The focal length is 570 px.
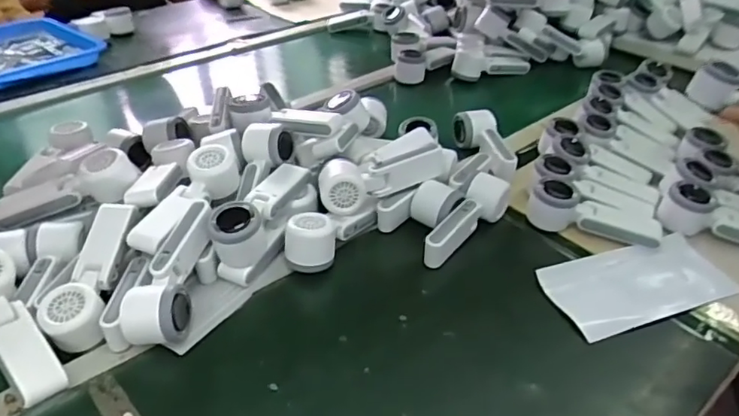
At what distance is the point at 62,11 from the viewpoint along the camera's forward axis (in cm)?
148.2

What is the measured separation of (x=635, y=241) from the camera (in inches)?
27.85

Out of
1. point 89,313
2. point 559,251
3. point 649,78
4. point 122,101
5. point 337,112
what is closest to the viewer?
point 89,313

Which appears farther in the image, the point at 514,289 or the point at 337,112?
the point at 337,112

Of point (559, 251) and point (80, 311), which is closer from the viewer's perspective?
point (80, 311)

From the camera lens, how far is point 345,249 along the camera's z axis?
28.25 inches

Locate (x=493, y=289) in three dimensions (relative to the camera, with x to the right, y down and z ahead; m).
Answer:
(0.144, 0.094, 0.662)

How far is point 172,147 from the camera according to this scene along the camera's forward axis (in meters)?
0.781

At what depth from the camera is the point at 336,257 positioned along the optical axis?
0.704 m

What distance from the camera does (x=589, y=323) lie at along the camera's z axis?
2.024 feet

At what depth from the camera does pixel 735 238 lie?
2.492 feet

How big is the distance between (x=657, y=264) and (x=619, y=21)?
27.07 inches

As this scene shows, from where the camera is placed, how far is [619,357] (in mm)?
583

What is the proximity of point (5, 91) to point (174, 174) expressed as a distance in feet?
1.795

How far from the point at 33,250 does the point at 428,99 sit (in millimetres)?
738

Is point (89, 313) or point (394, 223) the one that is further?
point (394, 223)

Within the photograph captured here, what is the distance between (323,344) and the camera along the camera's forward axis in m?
0.595

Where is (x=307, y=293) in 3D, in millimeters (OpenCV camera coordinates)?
(-72, 99, 667)

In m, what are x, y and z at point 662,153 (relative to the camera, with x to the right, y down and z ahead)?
(0.452, -0.083, 0.882)

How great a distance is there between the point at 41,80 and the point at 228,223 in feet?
2.290

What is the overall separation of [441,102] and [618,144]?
1.182ft

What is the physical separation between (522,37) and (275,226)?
27.98 inches

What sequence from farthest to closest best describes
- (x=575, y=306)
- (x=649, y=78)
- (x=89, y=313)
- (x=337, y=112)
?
(x=649, y=78)
(x=337, y=112)
(x=575, y=306)
(x=89, y=313)
